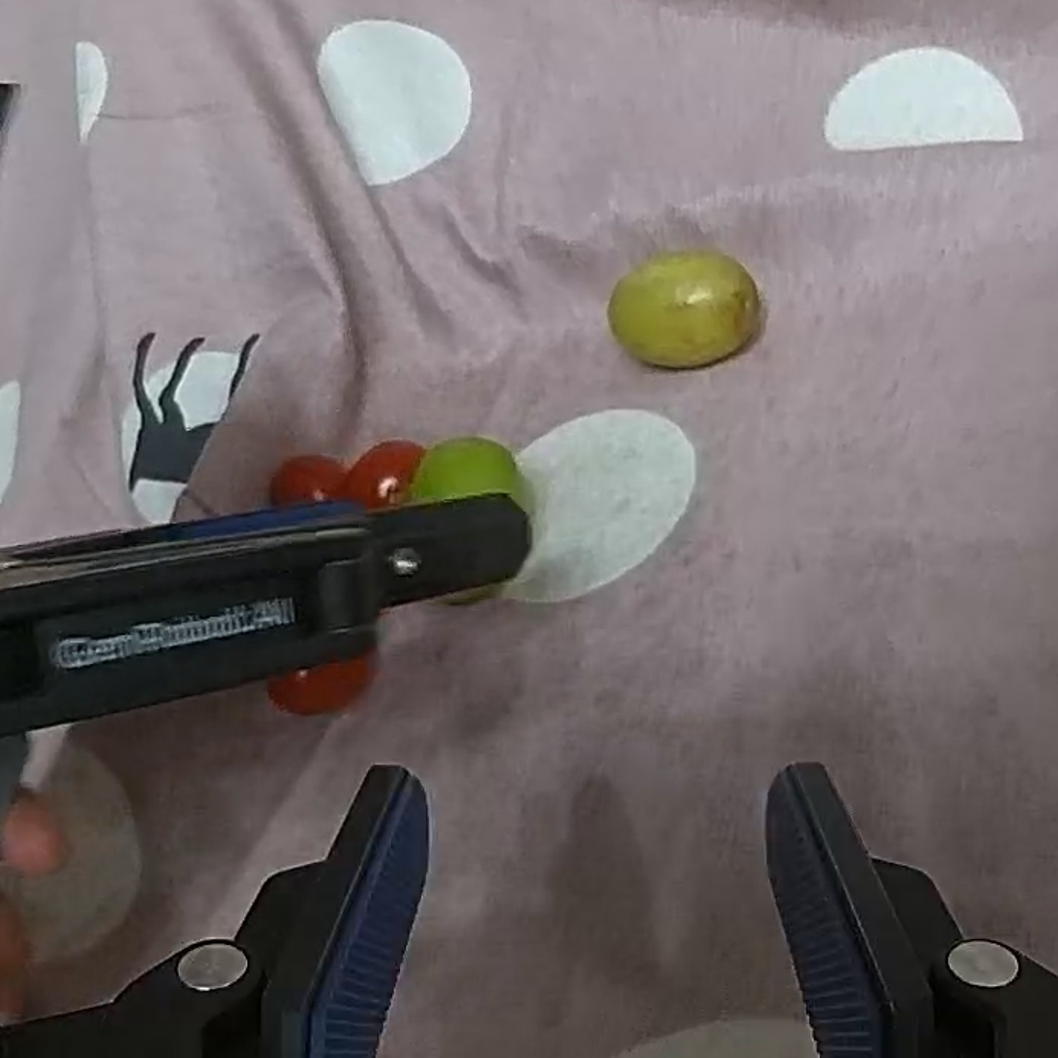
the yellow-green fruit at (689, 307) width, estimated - 4.6 cm
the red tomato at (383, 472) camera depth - 26.8 cm
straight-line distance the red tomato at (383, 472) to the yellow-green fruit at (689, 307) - 10.0 cm
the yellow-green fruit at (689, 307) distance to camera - 26.4 cm
